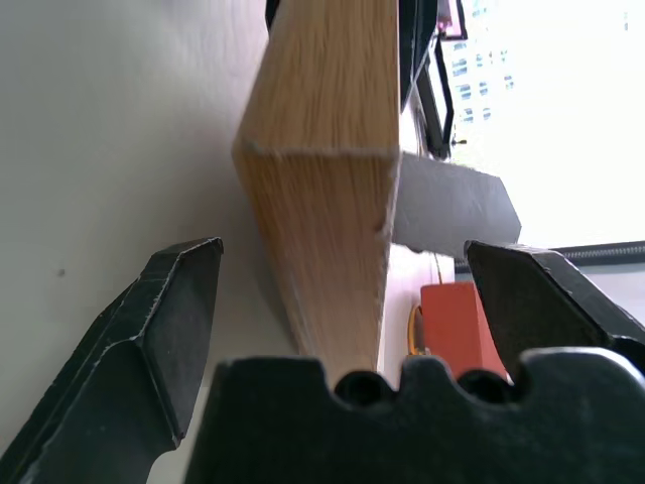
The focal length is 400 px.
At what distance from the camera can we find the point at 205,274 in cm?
8.6

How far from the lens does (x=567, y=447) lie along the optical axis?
4.2 centimetres

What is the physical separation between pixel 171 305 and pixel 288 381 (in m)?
0.030

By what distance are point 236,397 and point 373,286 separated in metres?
0.069

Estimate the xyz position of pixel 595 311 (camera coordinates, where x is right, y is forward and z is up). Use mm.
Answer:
(44, 63, -11)

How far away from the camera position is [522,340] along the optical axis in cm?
7.7

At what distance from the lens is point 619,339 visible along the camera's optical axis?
0.057 metres

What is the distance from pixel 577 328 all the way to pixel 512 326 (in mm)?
19

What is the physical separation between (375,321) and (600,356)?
0.087 meters

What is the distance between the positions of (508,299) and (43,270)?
104mm

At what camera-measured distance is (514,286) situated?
8.1 cm

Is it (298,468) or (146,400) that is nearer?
(298,468)

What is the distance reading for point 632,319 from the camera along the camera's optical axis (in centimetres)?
6.1

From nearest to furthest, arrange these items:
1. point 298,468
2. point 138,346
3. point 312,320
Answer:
1. point 298,468
2. point 138,346
3. point 312,320

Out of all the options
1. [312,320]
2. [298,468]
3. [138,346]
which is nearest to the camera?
[298,468]

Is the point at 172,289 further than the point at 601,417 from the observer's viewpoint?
Yes

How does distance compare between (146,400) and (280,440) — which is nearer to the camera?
(280,440)

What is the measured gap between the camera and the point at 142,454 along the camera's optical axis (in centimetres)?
6.4

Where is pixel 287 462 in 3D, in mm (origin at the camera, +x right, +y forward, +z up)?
(-3, 40, -23)

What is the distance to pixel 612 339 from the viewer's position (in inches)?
2.25

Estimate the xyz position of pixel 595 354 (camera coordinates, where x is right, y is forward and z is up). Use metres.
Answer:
(0.037, 0.052, -0.015)

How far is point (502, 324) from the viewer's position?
0.284 ft
